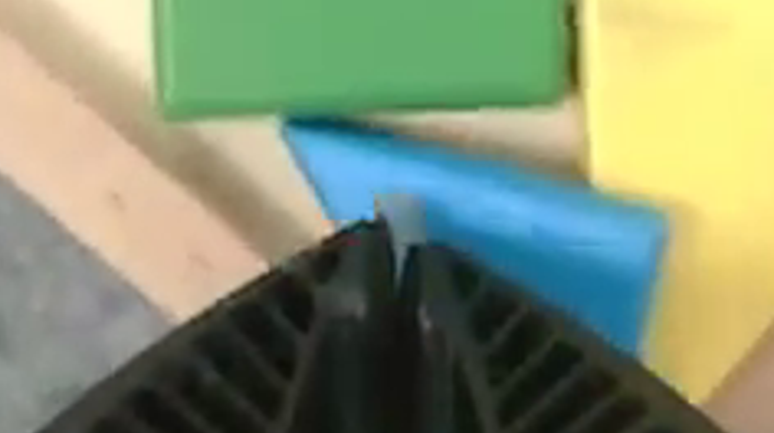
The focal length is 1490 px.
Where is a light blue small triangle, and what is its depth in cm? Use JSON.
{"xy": [578, 247], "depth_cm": 12.6}
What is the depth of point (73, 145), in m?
0.13
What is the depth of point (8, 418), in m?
0.14
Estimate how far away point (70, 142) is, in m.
0.13
